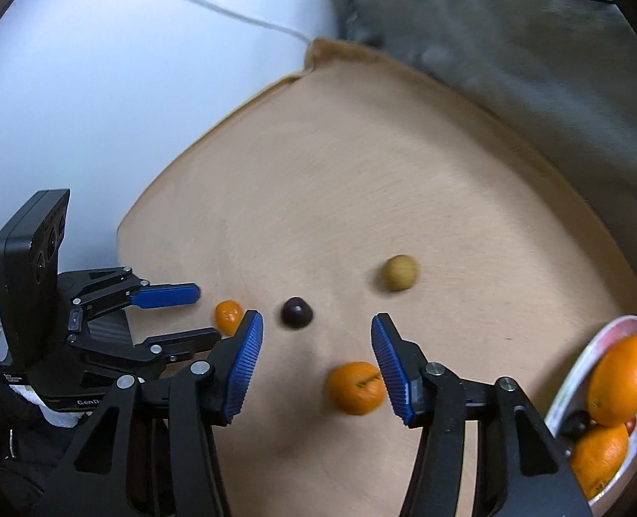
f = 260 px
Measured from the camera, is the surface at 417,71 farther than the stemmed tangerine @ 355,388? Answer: Yes
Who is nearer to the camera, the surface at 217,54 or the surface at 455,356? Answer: The surface at 455,356
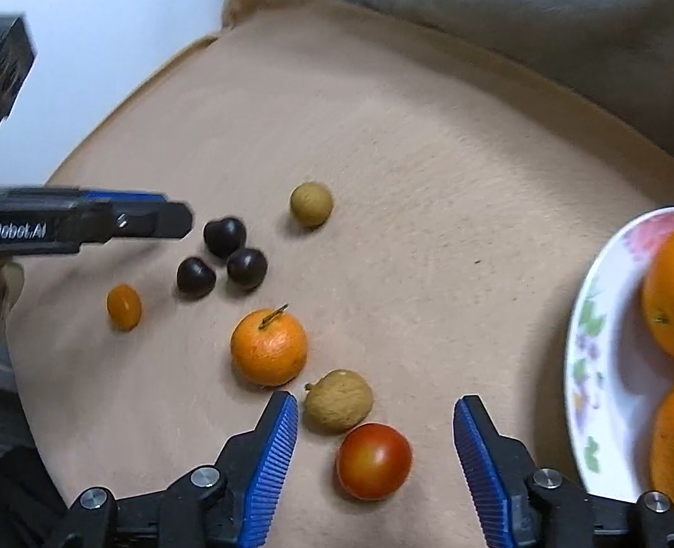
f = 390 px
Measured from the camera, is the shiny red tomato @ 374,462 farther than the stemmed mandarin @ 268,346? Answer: No
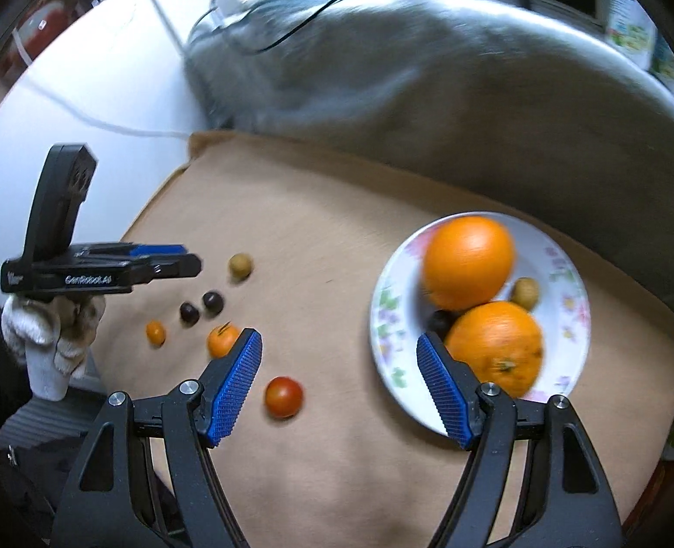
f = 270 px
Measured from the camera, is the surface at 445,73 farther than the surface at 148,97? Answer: No
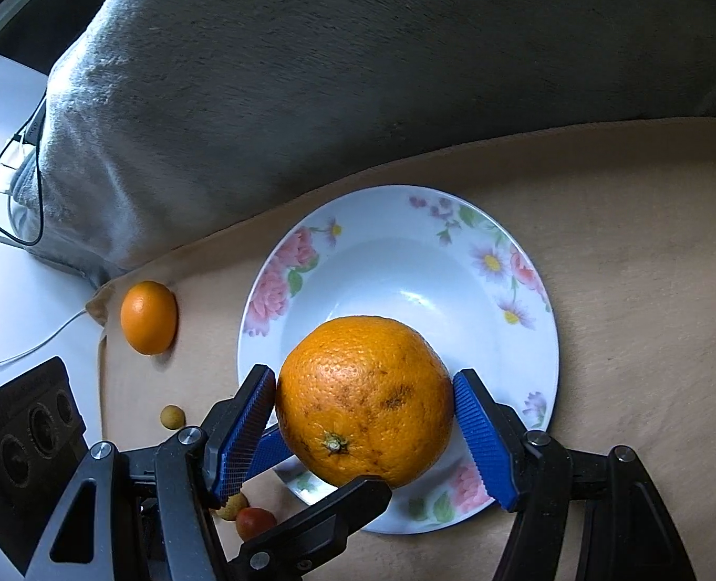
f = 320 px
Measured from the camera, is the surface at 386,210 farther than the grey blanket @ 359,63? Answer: Yes
